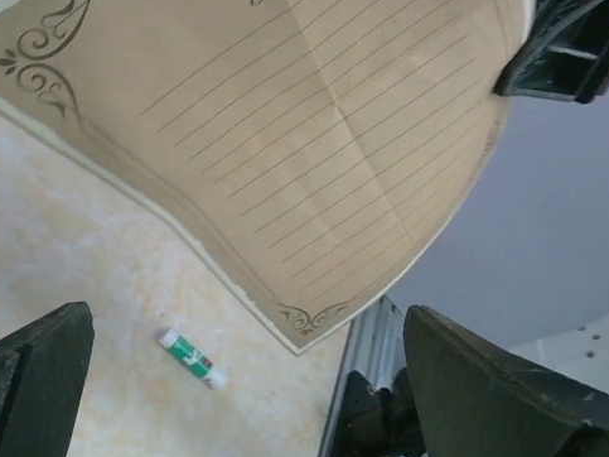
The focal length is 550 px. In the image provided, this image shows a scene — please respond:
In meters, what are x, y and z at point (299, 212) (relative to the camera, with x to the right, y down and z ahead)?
(-0.003, -0.007, 0.252)

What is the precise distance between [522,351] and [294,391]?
257mm

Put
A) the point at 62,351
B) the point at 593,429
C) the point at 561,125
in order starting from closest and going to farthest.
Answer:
the point at 593,429
the point at 62,351
the point at 561,125

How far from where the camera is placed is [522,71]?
0.865 ft

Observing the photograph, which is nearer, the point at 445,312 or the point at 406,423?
the point at 406,423

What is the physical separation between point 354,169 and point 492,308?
0.74 m

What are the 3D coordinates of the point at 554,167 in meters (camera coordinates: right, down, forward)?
(0.338, -0.082, 0.787)

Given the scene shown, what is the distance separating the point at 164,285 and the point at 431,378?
0.49 meters

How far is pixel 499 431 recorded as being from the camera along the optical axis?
9.5 centimetres

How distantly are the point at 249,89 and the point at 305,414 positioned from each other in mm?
526

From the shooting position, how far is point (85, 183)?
1.876 feet

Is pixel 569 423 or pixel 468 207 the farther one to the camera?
pixel 468 207

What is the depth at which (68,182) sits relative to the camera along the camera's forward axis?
1.813 ft

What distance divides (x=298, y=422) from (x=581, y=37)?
488 mm

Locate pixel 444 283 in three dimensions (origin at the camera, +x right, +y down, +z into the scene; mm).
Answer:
(225, 91, 918)

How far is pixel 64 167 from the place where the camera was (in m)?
0.56

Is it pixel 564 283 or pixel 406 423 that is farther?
pixel 564 283

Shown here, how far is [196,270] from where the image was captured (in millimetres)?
634

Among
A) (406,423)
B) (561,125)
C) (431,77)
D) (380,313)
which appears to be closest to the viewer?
(431,77)

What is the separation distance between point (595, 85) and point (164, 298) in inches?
16.88

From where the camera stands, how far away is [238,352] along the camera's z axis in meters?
0.62

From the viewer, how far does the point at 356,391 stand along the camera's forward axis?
73.2 cm

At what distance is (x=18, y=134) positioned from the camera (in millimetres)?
535
